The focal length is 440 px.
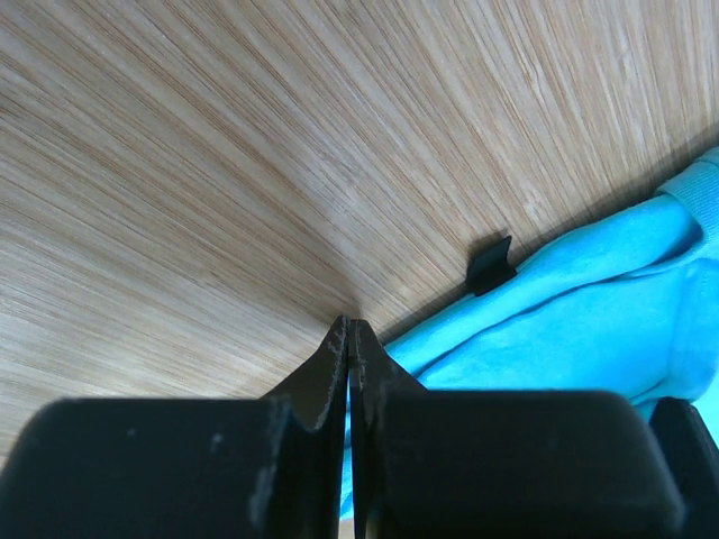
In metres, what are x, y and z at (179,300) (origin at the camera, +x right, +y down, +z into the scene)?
(-0.051, 0.008, 0.124)

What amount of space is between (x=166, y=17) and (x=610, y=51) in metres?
0.112

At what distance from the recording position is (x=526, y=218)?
0.148 meters

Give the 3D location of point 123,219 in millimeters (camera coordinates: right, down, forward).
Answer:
(-57, -13, 105)

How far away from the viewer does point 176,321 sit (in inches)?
5.04

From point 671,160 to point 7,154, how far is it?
0.193 metres

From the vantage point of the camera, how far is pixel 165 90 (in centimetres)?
9.1

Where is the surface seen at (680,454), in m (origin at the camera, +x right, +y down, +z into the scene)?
(0.160, 0.091, 0.218)

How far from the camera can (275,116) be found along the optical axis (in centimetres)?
10.1

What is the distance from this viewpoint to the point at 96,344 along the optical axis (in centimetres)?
12.3

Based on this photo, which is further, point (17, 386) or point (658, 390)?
point (658, 390)

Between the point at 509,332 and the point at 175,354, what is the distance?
0.123 m

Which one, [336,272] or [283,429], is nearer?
[283,429]

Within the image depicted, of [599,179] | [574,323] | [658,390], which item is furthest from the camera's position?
[658,390]

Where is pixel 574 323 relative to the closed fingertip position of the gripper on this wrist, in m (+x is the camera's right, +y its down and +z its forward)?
(0.094, 0.004, 0.036)

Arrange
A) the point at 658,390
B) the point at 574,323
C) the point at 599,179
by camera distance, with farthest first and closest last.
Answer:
the point at 658,390 → the point at 574,323 → the point at 599,179

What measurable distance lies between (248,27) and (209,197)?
0.129 feet

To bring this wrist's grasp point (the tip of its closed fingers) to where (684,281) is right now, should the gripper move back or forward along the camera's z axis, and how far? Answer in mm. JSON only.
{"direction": "forward", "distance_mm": 34}

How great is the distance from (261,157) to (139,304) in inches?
2.11

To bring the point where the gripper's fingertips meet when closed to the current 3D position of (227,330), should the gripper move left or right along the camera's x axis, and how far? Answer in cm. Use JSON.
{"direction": "left", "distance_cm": 3.8}

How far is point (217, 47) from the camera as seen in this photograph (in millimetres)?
89

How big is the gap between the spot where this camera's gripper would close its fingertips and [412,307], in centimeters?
2.4

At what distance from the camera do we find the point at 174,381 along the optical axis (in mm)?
142

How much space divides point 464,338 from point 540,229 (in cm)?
4.9

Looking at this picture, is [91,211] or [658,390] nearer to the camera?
[91,211]

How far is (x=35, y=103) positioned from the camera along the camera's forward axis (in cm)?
8.5

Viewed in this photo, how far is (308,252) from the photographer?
128mm
